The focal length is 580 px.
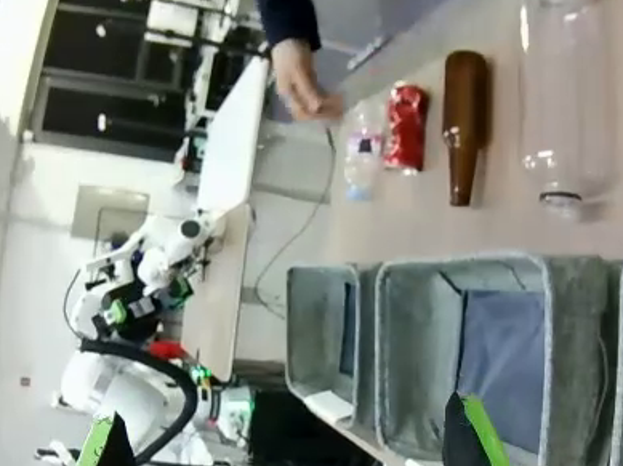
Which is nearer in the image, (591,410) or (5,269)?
(591,410)

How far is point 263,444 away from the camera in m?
2.015

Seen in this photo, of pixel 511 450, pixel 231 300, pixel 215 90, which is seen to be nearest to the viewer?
pixel 511 450

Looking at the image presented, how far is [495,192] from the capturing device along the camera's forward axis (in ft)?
2.122

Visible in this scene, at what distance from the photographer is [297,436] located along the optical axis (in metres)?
2.062

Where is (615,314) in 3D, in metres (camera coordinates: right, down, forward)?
(0.257, 0.064, 0.442)

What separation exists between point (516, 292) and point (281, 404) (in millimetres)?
1571

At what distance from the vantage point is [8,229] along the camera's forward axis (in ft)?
13.430

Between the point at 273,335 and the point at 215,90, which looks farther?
the point at 215,90

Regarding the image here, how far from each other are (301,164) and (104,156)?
2.516 metres

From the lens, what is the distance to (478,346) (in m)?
0.613

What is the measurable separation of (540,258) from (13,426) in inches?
185.73

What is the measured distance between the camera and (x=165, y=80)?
14.170 ft

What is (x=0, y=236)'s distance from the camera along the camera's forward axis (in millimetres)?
4066

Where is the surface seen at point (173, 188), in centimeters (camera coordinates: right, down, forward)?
(-105.6, -35.5, 439.6)

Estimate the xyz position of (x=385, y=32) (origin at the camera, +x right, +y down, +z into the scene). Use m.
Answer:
(0.353, -0.947, 2.633)

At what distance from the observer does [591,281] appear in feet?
1.400

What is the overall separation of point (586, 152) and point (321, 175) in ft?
6.027

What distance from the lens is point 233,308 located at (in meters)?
1.893

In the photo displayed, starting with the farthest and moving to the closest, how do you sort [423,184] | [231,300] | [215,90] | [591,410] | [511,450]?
1. [215,90]
2. [231,300]
3. [423,184]
4. [511,450]
5. [591,410]

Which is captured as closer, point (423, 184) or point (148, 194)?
point (423, 184)

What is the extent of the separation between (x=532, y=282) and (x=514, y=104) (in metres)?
0.219

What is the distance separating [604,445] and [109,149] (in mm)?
4310
